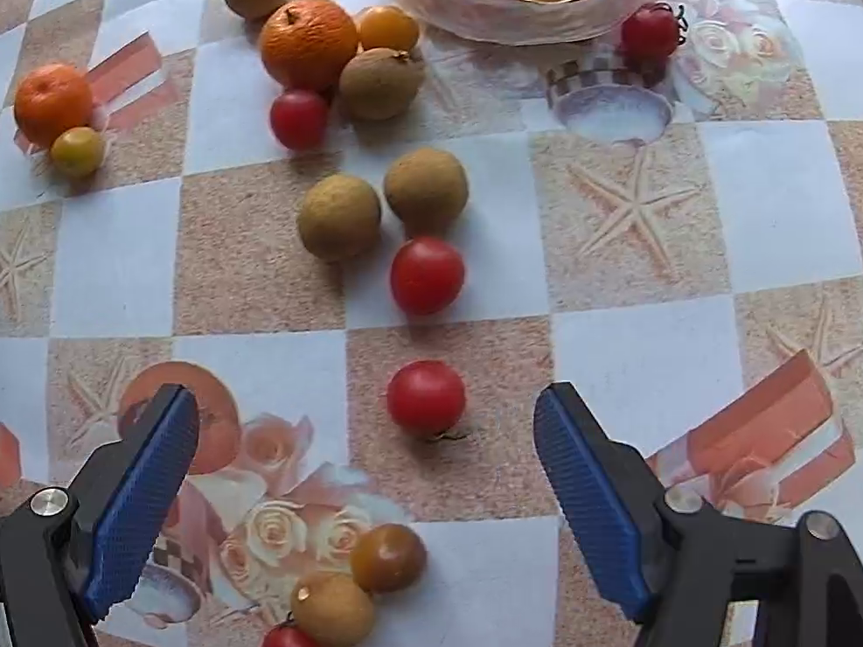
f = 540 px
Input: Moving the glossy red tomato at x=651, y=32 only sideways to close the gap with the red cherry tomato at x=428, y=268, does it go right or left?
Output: left
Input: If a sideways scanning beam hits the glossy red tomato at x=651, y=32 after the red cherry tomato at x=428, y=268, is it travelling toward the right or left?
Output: right
